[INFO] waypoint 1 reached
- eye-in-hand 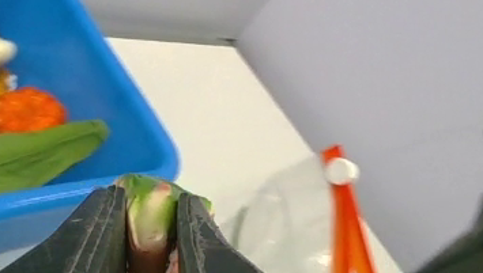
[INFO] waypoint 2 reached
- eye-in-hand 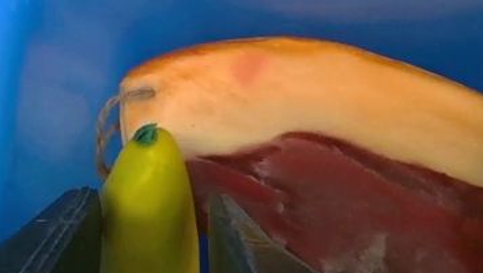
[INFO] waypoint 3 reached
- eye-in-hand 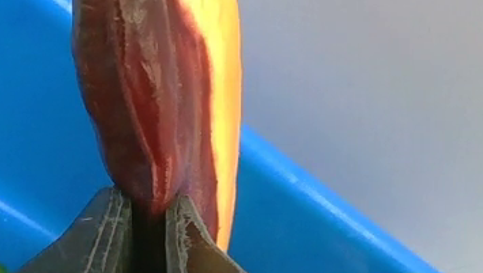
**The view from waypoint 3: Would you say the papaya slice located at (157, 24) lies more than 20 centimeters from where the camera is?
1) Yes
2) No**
2

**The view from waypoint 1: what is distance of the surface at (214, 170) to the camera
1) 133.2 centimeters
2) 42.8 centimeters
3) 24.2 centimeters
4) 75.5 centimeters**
4

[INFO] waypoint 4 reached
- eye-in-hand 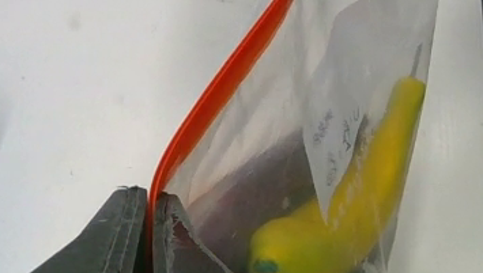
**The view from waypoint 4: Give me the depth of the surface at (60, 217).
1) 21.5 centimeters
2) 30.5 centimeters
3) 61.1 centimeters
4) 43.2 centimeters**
4

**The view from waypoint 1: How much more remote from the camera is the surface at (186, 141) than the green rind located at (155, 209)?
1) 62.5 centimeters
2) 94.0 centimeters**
1

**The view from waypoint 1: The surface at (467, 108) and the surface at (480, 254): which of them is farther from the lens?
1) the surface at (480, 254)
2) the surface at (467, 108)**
2

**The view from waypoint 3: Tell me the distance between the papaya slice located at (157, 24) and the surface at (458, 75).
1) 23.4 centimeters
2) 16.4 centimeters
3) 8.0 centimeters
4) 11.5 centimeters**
1

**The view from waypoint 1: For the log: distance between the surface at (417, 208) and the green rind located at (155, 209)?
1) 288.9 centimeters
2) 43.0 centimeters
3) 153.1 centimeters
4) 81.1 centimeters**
4

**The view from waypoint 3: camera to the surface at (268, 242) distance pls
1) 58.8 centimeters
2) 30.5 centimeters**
2

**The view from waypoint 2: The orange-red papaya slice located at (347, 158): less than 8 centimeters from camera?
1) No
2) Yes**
1

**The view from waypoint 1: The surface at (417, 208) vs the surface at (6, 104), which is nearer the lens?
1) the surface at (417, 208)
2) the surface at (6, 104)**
2

